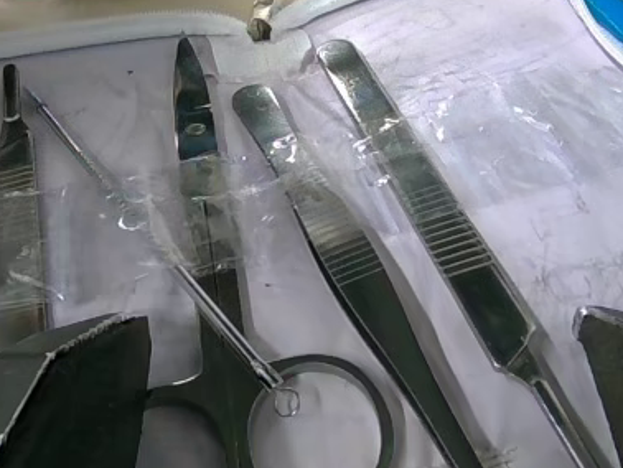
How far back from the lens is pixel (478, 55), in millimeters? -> 173 mm
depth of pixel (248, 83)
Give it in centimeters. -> 17.2 cm
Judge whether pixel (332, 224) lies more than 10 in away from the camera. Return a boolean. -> false
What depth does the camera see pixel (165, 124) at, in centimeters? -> 16.3 cm
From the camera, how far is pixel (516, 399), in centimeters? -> 10.2 cm
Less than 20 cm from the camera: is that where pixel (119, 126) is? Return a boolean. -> true
